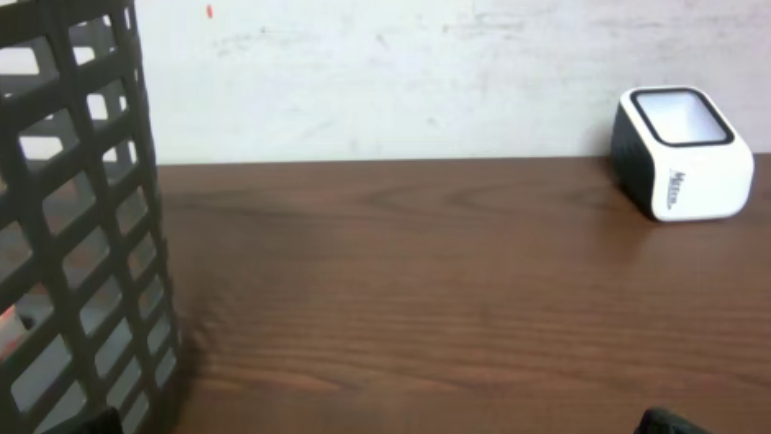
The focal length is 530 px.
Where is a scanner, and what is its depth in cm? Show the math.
Pixel: (685, 154)
Edge pixels: (609, 154), (752, 154)
Apparent size = 752 - 609 = 143 px
True size ≈ 12.4 cm
Distance from the camera = focal length × true size / apparent size = 530 × 12.4 / 143 = 46.0 cm
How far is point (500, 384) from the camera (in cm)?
31.9
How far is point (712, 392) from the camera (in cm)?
30.7
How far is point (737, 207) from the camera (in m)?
0.463
